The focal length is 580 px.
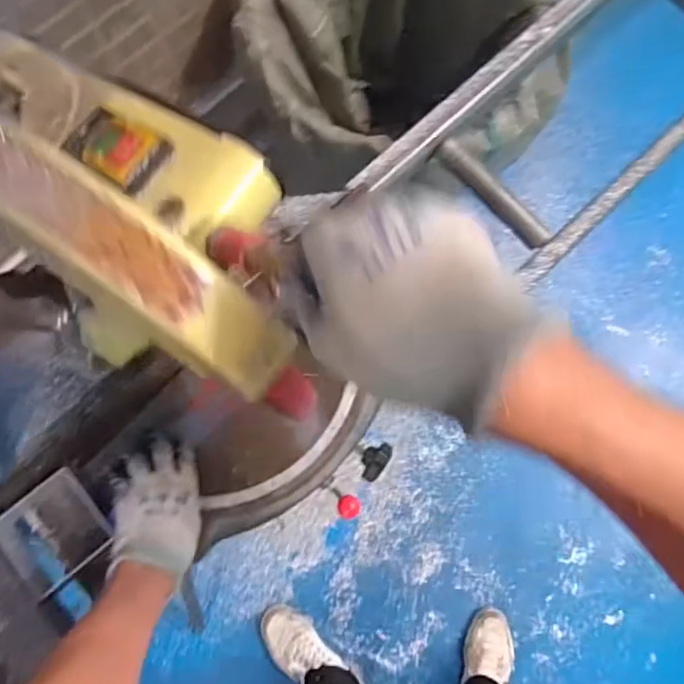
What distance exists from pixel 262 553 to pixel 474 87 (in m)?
1.046

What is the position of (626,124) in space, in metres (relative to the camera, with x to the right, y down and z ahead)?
(0.754, -0.578, 1.545)

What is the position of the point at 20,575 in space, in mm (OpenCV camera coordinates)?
(-348, 253, 630)

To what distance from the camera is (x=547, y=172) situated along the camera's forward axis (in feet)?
4.910

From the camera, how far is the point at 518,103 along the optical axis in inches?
36.50

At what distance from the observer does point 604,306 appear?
4.797 ft

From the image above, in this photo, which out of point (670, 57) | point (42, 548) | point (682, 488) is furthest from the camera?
point (670, 57)

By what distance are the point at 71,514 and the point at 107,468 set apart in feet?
0.269

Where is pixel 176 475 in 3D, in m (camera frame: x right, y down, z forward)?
(-0.177, 0.143, 0.624)

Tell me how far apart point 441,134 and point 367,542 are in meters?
0.942

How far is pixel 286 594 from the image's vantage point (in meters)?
1.307

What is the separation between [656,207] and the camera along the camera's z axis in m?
1.460

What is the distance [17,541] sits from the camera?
0.651m

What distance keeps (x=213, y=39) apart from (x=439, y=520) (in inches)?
43.78

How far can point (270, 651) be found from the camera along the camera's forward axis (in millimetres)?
1262

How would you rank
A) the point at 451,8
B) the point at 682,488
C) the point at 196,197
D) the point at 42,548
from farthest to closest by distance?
the point at 451,8 → the point at 42,548 → the point at 196,197 → the point at 682,488

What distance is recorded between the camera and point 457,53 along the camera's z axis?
3.980 feet

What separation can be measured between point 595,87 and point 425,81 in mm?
533

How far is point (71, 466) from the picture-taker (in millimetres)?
675

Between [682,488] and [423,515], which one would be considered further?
[423,515]

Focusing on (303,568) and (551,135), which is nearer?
(303,568)

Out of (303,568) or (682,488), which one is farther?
(303,568)

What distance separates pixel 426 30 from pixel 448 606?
1.248 m
